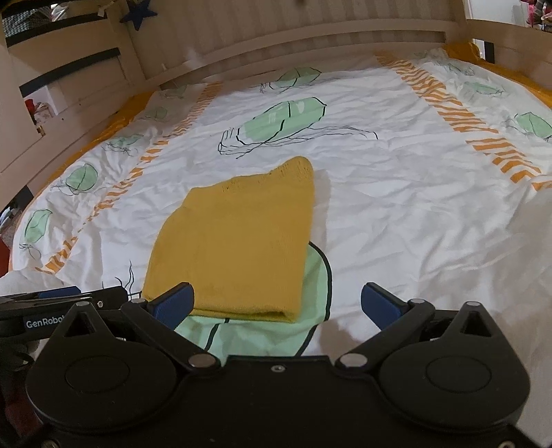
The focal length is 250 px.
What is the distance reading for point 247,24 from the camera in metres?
1.051

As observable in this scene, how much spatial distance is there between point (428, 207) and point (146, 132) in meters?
0.980

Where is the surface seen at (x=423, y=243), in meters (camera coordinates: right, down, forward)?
(0.136, 0.018, 0.217)

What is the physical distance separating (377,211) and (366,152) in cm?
16.3

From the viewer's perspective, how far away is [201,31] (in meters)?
1.081

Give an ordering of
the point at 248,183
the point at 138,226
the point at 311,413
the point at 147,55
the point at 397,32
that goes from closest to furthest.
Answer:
the point at 311,413 < the point at 248,183 < the point at 138,226 < the point at 397,32 < the point at 147,55

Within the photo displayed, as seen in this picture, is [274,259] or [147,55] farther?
[147,55]

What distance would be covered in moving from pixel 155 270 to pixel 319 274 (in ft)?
0.609

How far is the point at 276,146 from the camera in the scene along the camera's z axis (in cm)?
50.9

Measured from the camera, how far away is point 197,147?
2.074 feet

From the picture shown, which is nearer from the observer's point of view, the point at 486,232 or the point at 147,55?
the point at 486,232

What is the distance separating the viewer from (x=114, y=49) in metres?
0.976

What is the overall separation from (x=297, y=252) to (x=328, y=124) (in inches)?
15.09

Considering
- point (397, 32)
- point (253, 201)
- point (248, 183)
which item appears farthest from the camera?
point (397, 32)

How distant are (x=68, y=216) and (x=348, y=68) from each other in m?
1.117

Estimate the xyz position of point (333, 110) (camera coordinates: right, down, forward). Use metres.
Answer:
(0.132, -0.276, 0.569)

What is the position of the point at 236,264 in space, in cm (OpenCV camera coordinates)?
(-4.1, 3.8, 25.1)

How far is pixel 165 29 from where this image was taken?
1.058 metres

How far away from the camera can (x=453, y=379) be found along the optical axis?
0.041m

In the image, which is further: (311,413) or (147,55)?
(147,55)

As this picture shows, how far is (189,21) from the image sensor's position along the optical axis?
1.032 m

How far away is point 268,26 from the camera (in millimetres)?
1055

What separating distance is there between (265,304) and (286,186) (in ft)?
0.508
